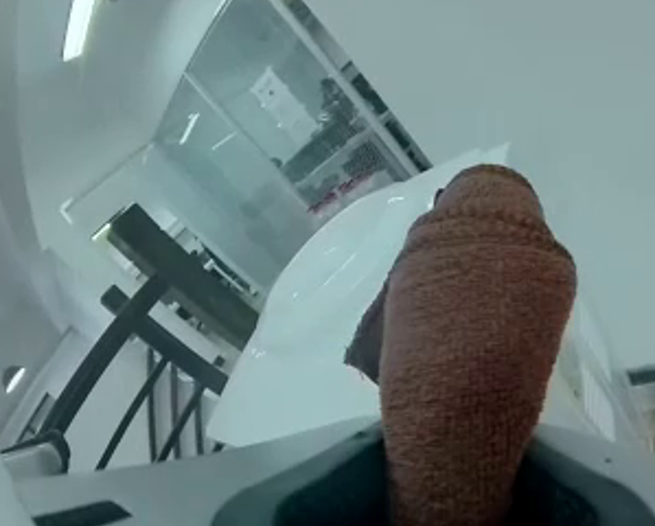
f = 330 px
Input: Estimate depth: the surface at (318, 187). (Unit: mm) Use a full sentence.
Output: Seen from the camera, the surface at (318, 187) lies at a depth of 3321 mm.
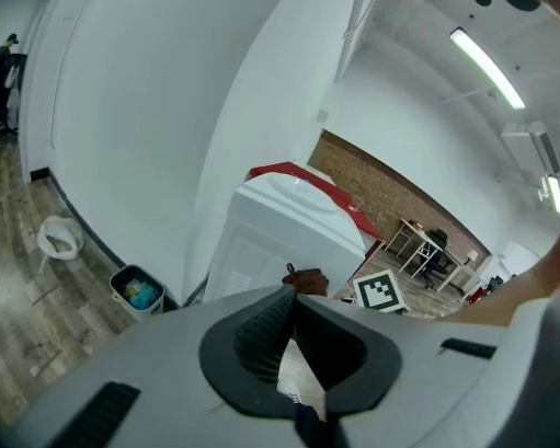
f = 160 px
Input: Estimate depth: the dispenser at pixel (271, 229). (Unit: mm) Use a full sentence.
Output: Seen from the camera, the dispenser at pixel (271, 229) lies at a depth of 296 mm.
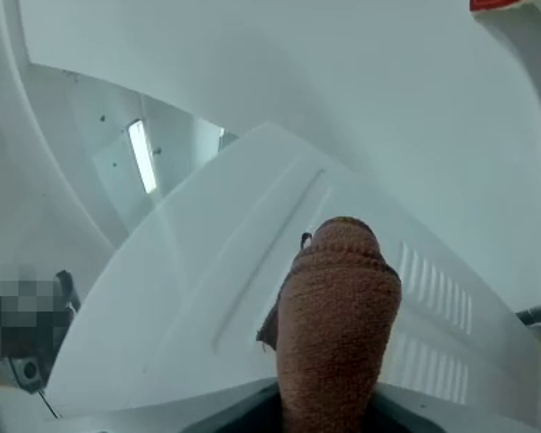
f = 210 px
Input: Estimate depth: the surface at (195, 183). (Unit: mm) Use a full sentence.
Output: Seen from the camera, the surface at (195, 183) lies at a depth of 148 mm.
